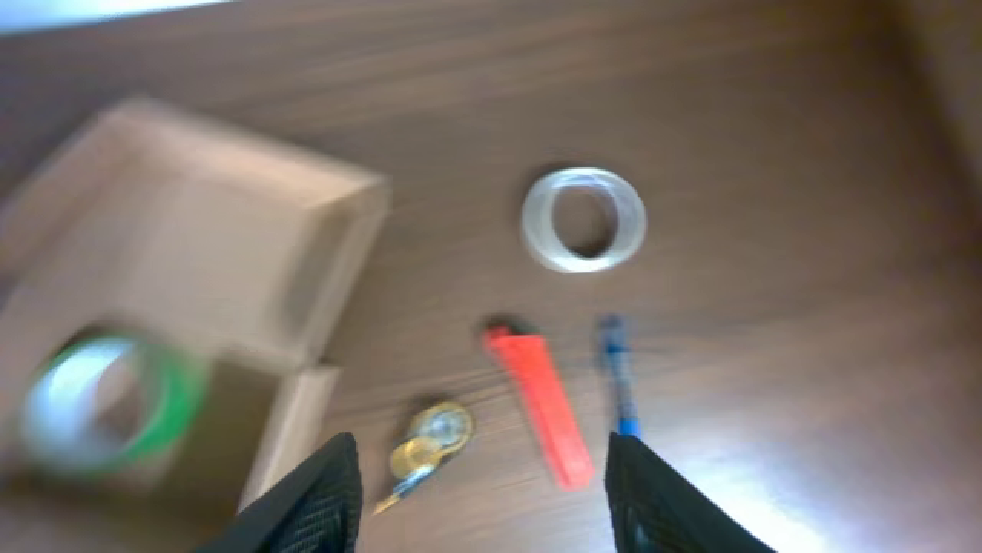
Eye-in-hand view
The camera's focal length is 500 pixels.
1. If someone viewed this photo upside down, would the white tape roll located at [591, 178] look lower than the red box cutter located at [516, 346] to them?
yes
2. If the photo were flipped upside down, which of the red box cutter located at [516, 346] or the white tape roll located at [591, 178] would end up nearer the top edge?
the red box cutter
